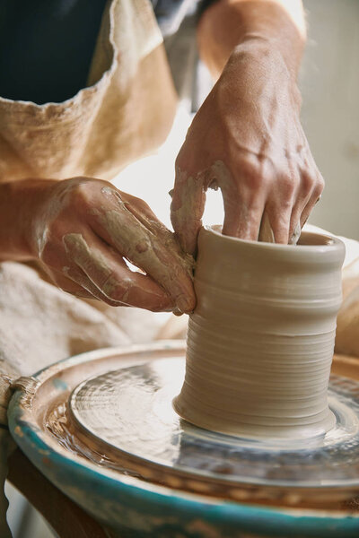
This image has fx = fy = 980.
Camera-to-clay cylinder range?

28.3 in.

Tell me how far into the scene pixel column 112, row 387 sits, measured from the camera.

32.3 in.

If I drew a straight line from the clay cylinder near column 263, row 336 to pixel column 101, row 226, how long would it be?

6.2 in.

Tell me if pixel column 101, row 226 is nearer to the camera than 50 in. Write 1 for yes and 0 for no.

1

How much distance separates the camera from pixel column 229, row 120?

30.9 in.

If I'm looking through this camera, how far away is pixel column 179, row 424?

29.7 in.

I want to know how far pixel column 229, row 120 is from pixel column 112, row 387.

9.5 in.

